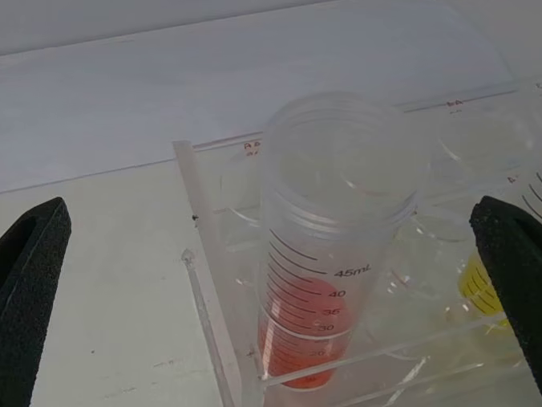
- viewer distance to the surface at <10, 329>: 0.083 metres
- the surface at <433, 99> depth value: 0.299 metres
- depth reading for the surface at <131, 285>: 0.217 metres
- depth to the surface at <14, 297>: 0.085 metres
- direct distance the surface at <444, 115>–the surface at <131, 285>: 0.189 metres
